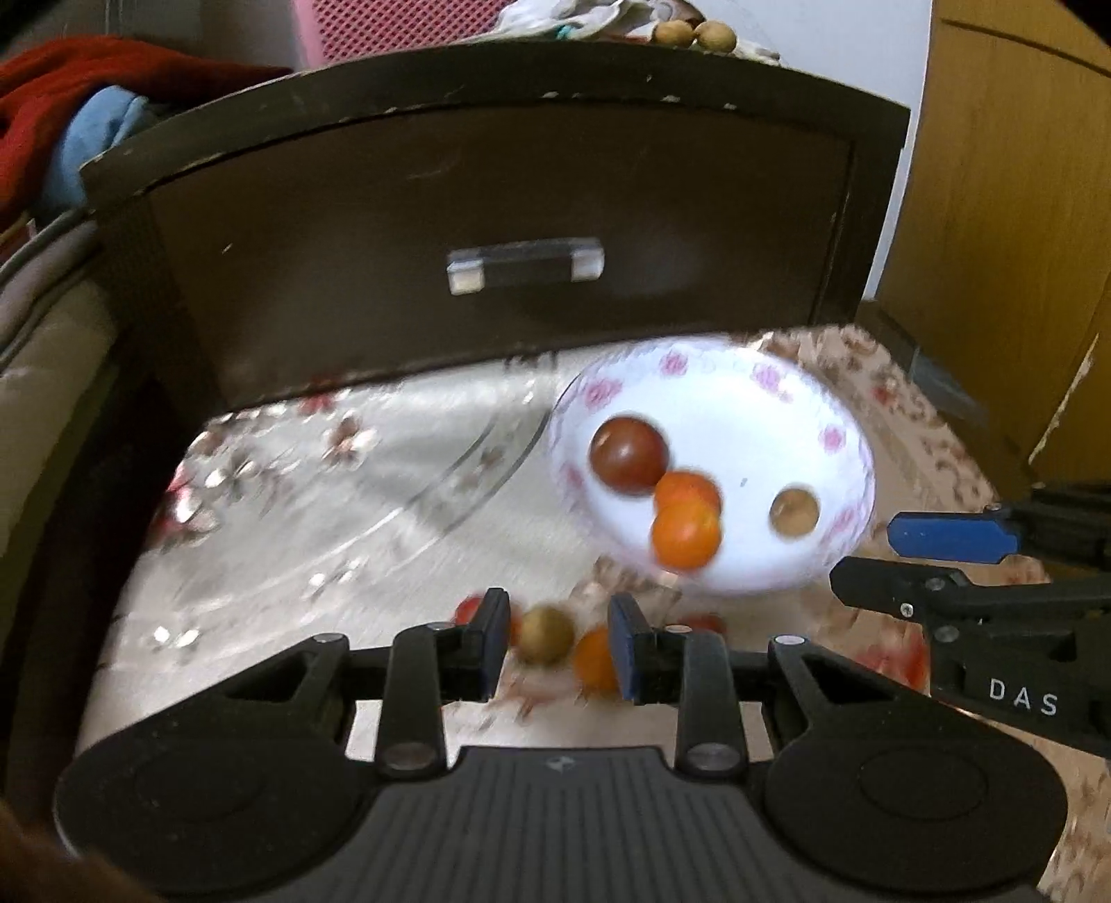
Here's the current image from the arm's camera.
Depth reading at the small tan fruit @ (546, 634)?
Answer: 21.3 cm
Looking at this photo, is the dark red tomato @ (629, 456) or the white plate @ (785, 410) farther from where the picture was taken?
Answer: The white plate
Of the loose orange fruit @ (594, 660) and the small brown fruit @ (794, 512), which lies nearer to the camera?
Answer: The loose orange fruit
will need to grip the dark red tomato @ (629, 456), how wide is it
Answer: 3.9 cm
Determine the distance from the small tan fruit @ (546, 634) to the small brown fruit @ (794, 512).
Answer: 13.4 cm
